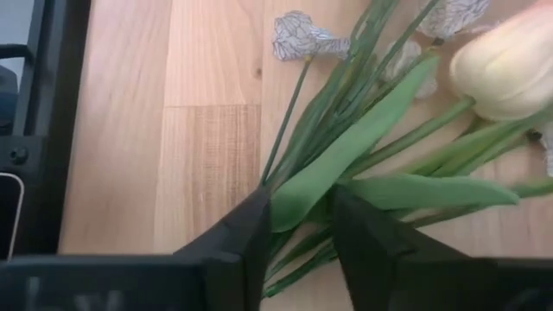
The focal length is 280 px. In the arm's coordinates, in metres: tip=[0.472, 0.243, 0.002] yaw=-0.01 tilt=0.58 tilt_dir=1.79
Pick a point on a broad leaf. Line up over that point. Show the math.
Broad leaf: at (298, 203)
Where the gripper would land: (303, 201)
Gap right in the image ~ -0.001 m
Gap up in the image ~ -0.001 m
Image right, in the arm's axes = (cos(yaw), sin(yaw)) = (cos(-0.01), sin(-0.01)) = (1.000, -0.010)
Image up, in the arm's axes = (-sin(yaw), cos(yaw)) = (0.010, 1.000)
Move = gap right * image right + gap up * image up = -0.001 * (1.000, -0.010) + (-0.001) * (0.010, 1.000) = (-0.001, -0.001) m
Goal = tip + move = (0.472, 0.243) + (-0.001, -0.001) = (0.471, 0.242) m
Distance to move = sqrt((-0.001)**2 + (-0.001)**2) = 0.001 m
Already lined up (within 0.02 m)? 0.001 < 0.02, so yes
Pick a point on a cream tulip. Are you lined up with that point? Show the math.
Cream tulip: at (505, 60)
Where the gripper would land: (303, 201)
Gap right in the image ~ 0.064 m
Gap up in the image ~ 0.041 m
Image right, in the arm's axes = (cos(yaw), sin(yaw)) = (cos(-0.01), sin(-0.01)) = (1.000, -0.010)
Image up, in the arm's axes = (-sin(yaw), cos(yaw)) = (0.010, 1.000)
Move = gap right * image right + gap up * image up = 0.064 * (1.000, -0.010) + 0.041 * (0.010, 1.000) = (0.064, 0.040) m
Goal = tip + move = (0.472, 0.243) + (0.064, 0.040) = (0.536, 0.283) m
Distance to move = sqrt(0.064**2 + 0.040**2) = 0.075 m
Lined up (within 0.02 m)? 0.075 >= 0.02, so no
